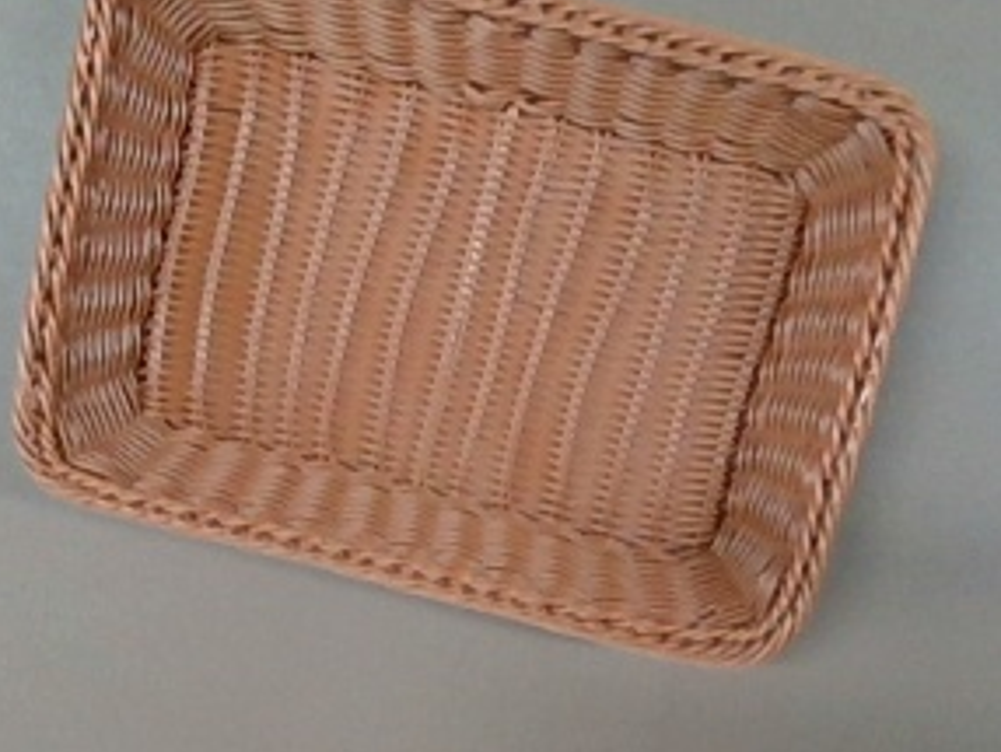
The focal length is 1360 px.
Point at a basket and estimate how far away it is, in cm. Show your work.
Location: (463, 285)
Opposite edges: (55, 179), (874, 393)
Apparent size = √((874 − 55)² + (393 − 179)²) = 846 px
Actual size ≈ 34.5 cm
Distance = focal length × actual size ÷ apparent size = 1360 × 34.5 ÷ 846 = 55.5 cm
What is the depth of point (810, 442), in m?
0.567
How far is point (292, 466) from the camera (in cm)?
62.1
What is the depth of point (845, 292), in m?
0.560
